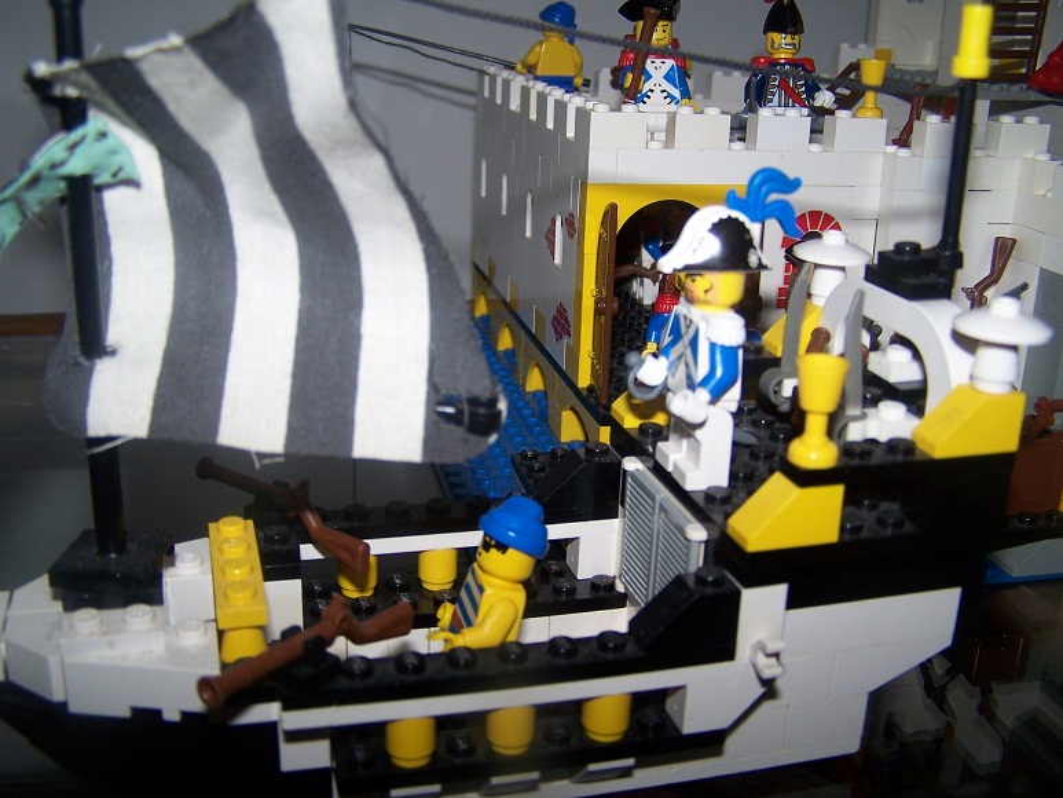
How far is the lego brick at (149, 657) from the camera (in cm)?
18.6
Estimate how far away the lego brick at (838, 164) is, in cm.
33.7
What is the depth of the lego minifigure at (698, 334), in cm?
20.3
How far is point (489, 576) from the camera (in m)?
0.199
